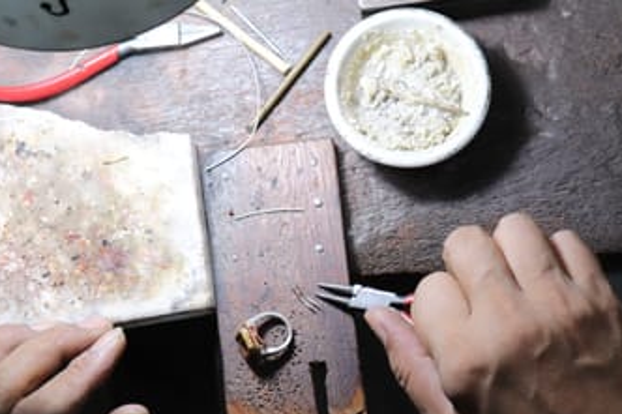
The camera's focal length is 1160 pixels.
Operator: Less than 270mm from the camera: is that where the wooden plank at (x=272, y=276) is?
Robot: No
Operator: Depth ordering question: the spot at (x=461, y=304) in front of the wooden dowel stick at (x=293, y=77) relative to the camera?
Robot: Yes
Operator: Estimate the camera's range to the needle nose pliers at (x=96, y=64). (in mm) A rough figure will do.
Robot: ~641mm
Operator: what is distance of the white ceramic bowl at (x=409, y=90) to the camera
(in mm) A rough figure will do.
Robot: ~615mm
